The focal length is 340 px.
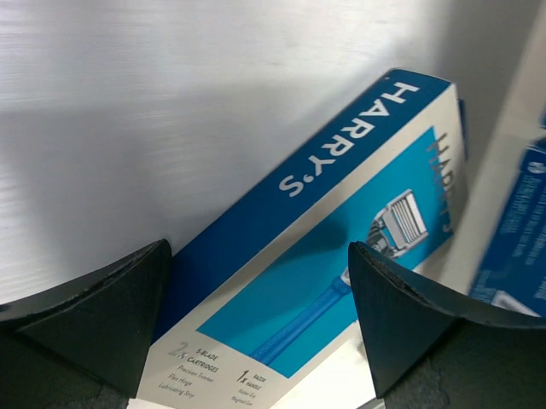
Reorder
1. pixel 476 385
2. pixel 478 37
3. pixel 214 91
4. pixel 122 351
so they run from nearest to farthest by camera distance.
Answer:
pixel 476 385, pixel 122 351, pixel 214 91, pixel 478 37

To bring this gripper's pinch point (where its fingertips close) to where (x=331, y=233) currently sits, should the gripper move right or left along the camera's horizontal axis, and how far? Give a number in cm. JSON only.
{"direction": "right", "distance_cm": 3.1}

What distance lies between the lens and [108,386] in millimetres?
94

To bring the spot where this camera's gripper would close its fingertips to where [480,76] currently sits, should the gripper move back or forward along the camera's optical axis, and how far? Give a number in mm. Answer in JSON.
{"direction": "forward", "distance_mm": 48}

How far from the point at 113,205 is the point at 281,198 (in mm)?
68

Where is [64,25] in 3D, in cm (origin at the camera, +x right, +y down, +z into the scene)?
(-6.1, -5.4, 9.7)

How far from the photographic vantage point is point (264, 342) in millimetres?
167

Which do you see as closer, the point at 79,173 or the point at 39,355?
the point at 39,355

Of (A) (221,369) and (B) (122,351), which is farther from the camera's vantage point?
(A) (221,369)

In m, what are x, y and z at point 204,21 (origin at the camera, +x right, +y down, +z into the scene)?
(-0.023, -0.064, 0.114)

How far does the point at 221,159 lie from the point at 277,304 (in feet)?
0.23

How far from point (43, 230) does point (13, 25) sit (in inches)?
2.68

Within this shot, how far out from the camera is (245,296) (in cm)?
14.4

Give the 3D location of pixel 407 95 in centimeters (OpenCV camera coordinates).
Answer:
(5.8, -4.9, 14.3)

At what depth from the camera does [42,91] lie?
0.10m

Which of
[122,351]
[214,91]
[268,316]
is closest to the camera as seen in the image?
[122,351]

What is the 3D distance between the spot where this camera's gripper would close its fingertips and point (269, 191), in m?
0.03

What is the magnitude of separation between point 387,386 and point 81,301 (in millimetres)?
90

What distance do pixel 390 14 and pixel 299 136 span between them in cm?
6.7

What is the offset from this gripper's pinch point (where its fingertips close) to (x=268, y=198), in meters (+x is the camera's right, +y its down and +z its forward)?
(0.004, -0.022, -0.001)

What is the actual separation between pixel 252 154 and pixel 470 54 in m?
0.14

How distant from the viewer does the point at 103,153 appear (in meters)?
0.12

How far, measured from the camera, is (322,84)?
0.15m

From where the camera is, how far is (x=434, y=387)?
7.3 cm

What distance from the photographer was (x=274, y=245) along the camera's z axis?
13.5cm

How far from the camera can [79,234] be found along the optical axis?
130 mm
